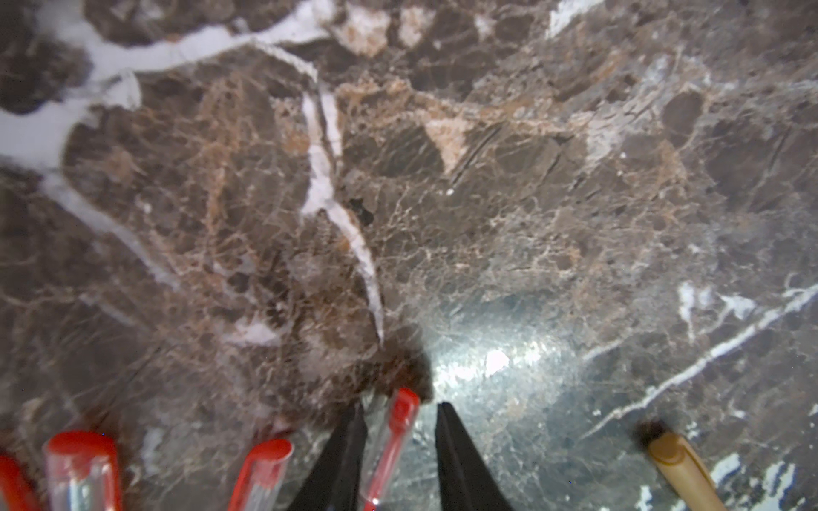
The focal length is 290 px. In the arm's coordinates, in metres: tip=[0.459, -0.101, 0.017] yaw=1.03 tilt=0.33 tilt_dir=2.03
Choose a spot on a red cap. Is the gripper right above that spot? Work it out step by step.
Red cap: pixel (401, 425)
Going straight down, the gripper lands at: (394, 417)
Offset right in the image ≈ 0.002 m
Offset up in the image ≈ -0.003 m
Image right, in the arm's axes = (cos(yaw), sin(yaw)) = (cos(1.03), sin(1.03)) = (0.515, 0.857)
Image up, in the arm's axes = (-sin(yaw), cos(yaw)) = (-0.857, 0.515)
Move = offset right × image right + offset up × image up = 0.002 × (0.515, 0.857) + (-0.003) × (-0.857, 0.515) = (0.004, 0.000) m
Target = tip + move = (0.459, -0.101) + (0.004, 0.000) = (0.463, -0.101) m
Distance to move = √(0.004² + 0.000²) = 0.004 m
Lined up (within 0.02 m)? 0.004 < 0.02, so yes
